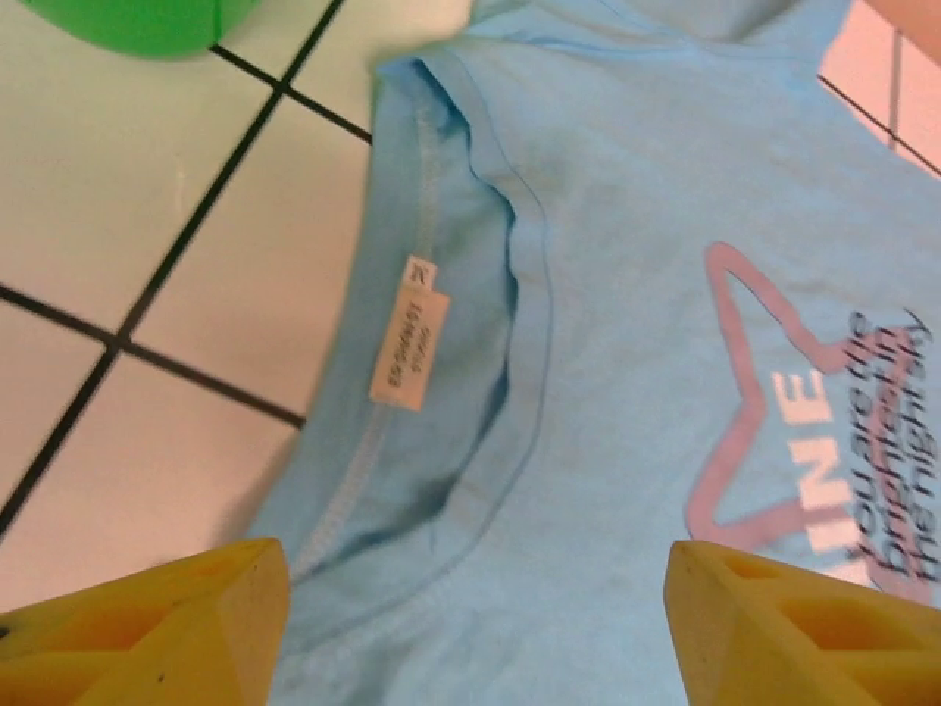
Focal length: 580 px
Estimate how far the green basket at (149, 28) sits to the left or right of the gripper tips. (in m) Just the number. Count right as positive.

-0.091

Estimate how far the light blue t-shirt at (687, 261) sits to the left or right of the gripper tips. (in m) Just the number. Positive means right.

0.093

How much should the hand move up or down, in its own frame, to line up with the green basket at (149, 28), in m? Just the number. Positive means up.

0.083

